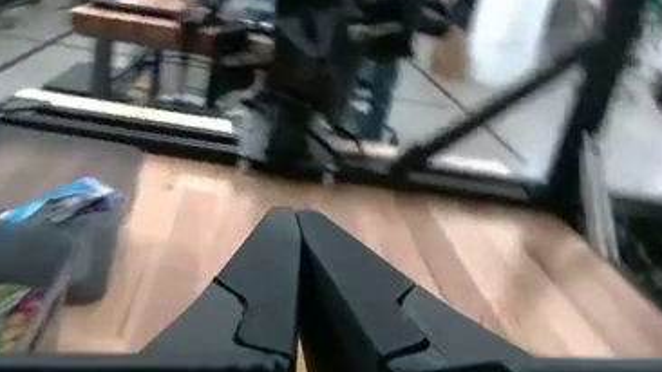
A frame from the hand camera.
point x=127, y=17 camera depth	1791 mm.
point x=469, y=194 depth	811 mm.
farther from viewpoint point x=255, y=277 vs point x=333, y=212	Point x=333, y=212.
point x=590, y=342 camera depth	541 mm.
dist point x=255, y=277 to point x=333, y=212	610 mm.
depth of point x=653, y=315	615 mm.
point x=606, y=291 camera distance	642 mm.
